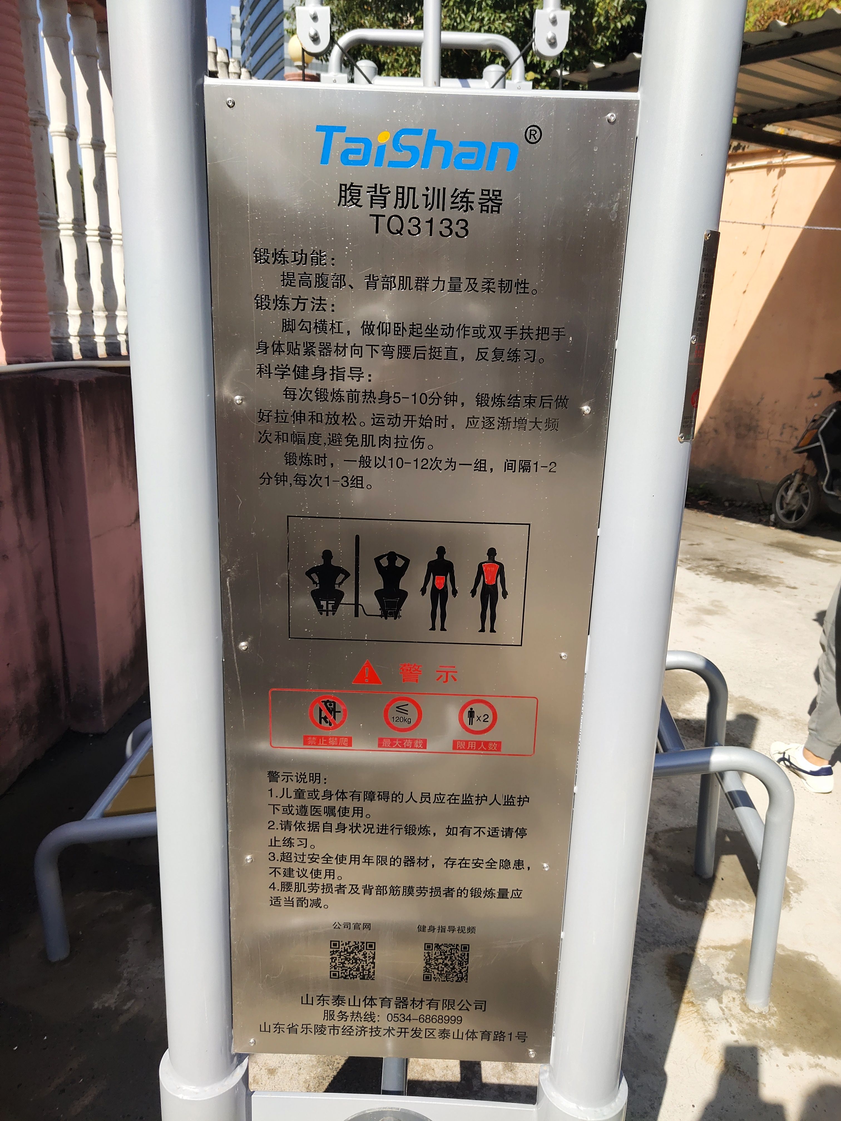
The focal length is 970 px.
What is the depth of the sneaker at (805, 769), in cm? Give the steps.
Opposite edges: (771, 744), (833, 787)
Actual size parallel to the image plane ≈ 23.8 cm
Apparent size = √((833 − 771)² + (787 − 744)²) = 75 px
Depth = focal length × actual size ÷ apparent size = 970 × 23.8 ÷ 75 = 307.8 cm
